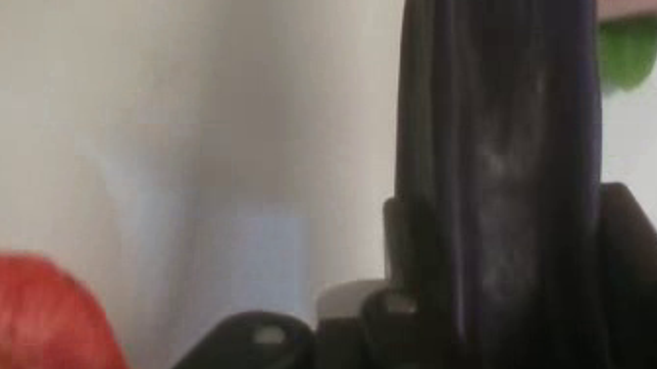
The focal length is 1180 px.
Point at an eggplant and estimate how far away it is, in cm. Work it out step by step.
Location: (497, 65)
Edge pixels: (405, 26), (595, 16)
Size in the image = √((595 − 405)² + (26 − 16)²) = 190 px
Real size ≈ 2.8 cm
Distance from the camera = focal length × real size ÷ size in the image = 1180 × 2.8 ÷ 190 = 17.4 cm
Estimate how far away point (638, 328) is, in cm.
15.1
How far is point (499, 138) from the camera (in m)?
0.170
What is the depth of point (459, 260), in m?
0.166
